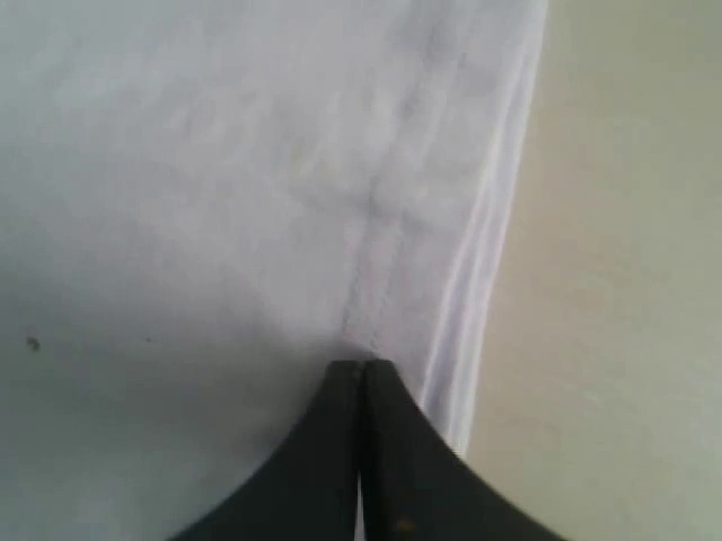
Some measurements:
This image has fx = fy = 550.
<question>Range to the spot at (84,522)?
(a) 28.4 centimeters
(b) 59.3 centimeters
(c) 13.6 centimeters
(d) 123.8 centimeters</question>
<answer>c</answer>
<question>From the camera, how far is the spot at (249,186)?
(a) 13.7 centimeters
(b) 25.1 centimeters</question>
<answer>a</answer>
<question>In three-dimensional space, how far apart are the spot at (60,299) and the spot at (84,522)?
(a) 10.0 centimeters
(b) 5.4 centimeters</question>
<answer>b</answer>
